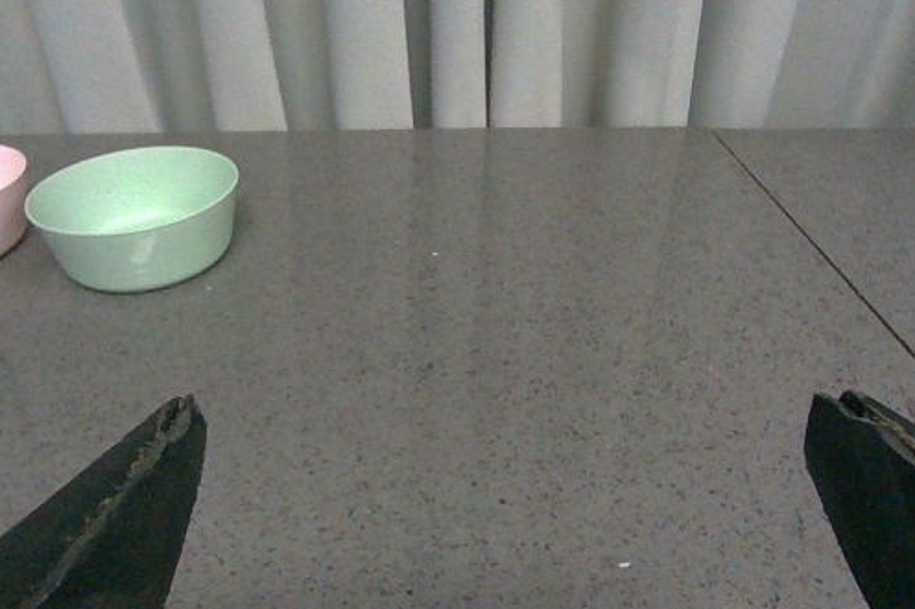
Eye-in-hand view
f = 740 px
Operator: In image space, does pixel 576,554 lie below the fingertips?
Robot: Yes
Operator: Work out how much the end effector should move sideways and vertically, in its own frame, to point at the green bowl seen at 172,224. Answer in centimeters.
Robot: Left by 14.4cm and down by 11.6cm
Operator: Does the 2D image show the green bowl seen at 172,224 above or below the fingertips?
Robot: Above
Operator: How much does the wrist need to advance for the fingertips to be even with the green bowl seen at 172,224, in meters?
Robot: ~0.269m
